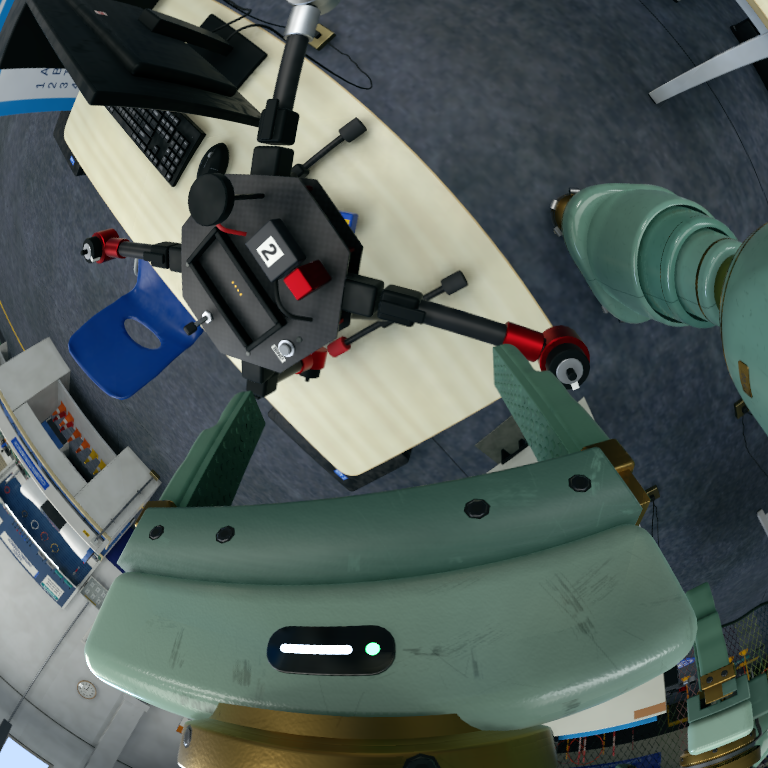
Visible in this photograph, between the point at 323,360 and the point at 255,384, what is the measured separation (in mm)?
167

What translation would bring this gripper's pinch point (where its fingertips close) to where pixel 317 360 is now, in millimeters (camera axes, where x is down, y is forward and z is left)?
(-38, 370, 98)

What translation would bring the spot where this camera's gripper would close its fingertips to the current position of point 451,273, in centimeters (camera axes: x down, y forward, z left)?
(-17.5, 35.6, -11.1)

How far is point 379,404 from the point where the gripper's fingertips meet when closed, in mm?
513

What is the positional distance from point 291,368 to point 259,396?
7.9cm

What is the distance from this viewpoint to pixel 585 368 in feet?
0.821

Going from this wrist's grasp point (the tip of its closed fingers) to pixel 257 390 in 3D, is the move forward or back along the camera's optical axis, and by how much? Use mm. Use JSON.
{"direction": "forward", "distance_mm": 227}

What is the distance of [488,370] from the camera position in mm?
572

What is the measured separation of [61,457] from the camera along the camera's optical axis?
2.006 meters

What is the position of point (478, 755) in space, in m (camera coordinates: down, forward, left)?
(0.041, 0.020, -0.010)

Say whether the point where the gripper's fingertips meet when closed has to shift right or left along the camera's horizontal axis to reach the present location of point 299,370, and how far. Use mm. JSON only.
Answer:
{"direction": "left", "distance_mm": 116}

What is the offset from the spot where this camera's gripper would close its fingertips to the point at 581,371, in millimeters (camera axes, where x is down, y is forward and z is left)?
(-12, 98, -169)

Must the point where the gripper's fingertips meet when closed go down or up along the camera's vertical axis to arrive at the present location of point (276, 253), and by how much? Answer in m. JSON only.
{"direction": "up", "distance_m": 0.111}

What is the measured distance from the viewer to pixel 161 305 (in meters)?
1.097

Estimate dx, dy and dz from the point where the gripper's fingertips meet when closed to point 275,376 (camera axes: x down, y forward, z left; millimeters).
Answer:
(-11, 243, 125)

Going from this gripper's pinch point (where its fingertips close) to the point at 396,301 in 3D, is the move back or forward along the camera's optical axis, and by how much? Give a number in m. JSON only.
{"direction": "forward", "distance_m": 0.129}

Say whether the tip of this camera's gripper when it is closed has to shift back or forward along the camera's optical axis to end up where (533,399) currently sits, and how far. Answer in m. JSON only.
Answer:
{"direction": "back", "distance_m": 0.049}

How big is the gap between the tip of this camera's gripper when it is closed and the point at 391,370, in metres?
0.469

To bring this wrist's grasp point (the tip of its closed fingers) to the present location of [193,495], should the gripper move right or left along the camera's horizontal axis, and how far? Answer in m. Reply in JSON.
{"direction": "left", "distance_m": 0.055}
